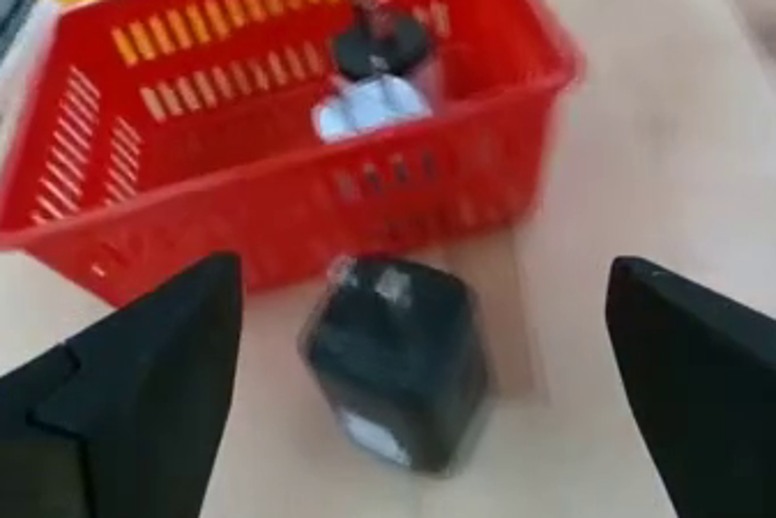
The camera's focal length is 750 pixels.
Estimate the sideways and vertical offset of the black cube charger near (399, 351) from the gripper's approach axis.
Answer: left by 0.1 in, down by 1.4 in
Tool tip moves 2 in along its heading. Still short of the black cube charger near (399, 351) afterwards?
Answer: no
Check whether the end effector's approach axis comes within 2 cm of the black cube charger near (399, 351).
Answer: no
